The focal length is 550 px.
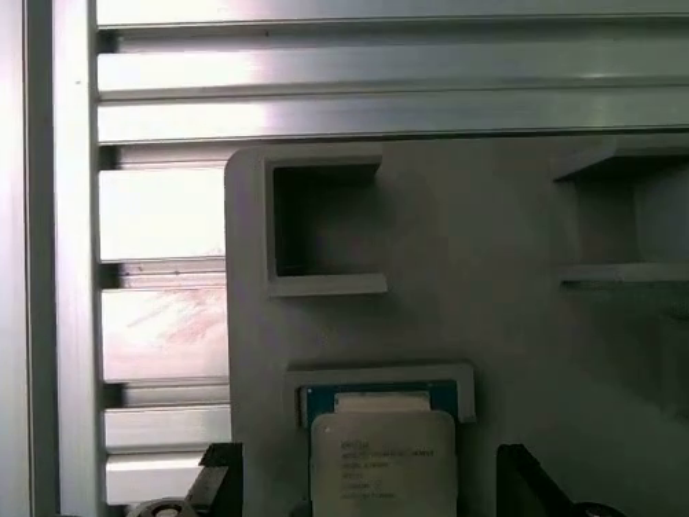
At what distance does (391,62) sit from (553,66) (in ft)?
0.185

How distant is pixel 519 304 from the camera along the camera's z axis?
0.586 feet

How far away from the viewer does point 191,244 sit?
7.15 inches

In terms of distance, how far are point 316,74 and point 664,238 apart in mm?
122

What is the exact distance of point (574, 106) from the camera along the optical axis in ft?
0.613

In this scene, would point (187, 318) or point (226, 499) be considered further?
point (187, 318)

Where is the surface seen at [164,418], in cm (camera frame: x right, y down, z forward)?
(-6.0, 5.3, 18.1)

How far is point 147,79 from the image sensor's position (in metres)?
0.182

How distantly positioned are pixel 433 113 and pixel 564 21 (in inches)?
2.25

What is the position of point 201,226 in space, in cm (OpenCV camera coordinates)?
(-4.8, -1.1, 18.2)

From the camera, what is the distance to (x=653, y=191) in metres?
0.169

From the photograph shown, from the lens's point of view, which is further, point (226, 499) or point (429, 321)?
point (429, 321)

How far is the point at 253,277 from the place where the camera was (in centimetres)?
17.6

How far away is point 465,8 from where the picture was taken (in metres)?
0.186

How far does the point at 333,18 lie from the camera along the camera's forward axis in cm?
18.4

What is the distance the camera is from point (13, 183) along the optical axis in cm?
17.8

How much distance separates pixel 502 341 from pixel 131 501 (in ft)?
0.435

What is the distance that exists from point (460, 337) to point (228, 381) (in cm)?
7.6

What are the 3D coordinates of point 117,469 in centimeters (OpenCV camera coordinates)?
(-7.5, 7.0, 18.0)

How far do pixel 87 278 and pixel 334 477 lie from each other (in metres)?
0.102

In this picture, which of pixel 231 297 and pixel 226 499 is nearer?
pixel 226 499
